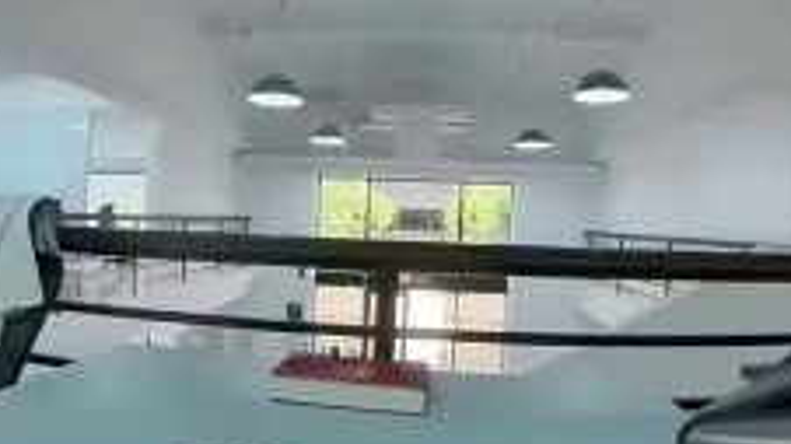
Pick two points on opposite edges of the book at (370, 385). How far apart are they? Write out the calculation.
Physical size ~ 27.1 cm
Edges: (276, 375), (429, 392)
Apparent size = sqrt((429 - 276)**2 + (392 - 375)**2) = 154 px
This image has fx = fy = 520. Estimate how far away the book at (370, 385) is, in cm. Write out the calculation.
Distance from the camera = focal length * physical size / apparent size = 520 * 27.1 / 154 = 91.5 cm
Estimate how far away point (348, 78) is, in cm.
645.0
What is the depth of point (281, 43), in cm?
628.3
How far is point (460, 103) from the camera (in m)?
6.413
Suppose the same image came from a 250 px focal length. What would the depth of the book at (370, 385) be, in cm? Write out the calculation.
Distance from the camera = focal length * physical size / apparent size = 250 * 27.1 / 154 = 44.0 cm
